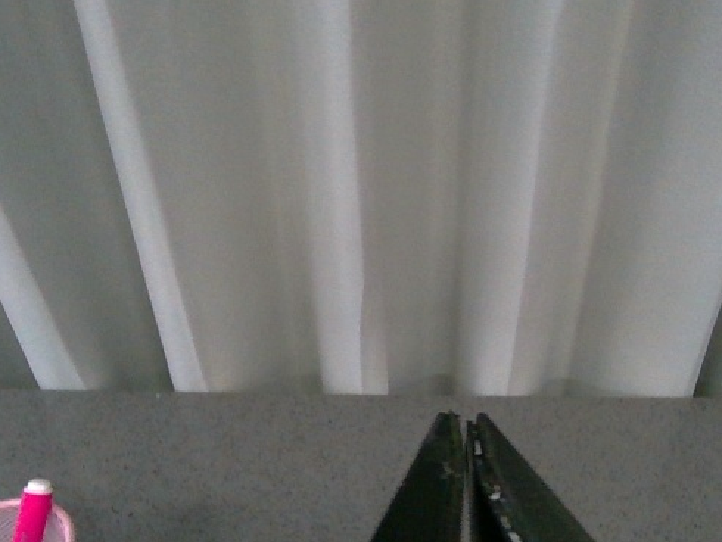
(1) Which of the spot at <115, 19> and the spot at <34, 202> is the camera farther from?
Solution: spot at <34, 202>
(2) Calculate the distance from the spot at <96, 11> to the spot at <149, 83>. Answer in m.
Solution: 0.055
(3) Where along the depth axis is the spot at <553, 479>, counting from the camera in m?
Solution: 0.477
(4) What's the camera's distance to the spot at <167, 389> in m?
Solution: 0.662
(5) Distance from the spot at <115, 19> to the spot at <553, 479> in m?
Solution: 0.483
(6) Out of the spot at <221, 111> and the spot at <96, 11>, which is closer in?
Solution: spot at <96, 11>
